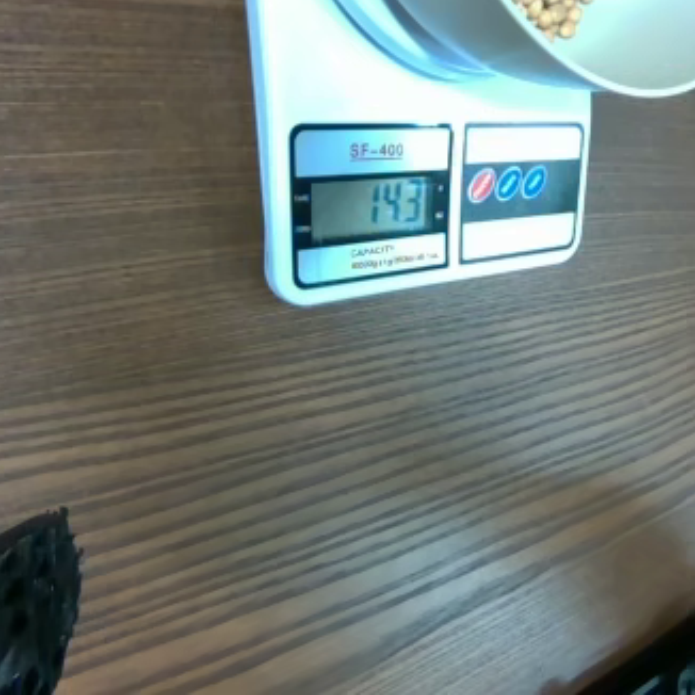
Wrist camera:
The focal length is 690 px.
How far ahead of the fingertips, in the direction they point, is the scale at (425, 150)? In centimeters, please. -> About 18 centimeters along the axis.
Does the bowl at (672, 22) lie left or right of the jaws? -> Looks like right.
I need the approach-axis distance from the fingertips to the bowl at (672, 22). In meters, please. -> Around 0.19 meters forward.
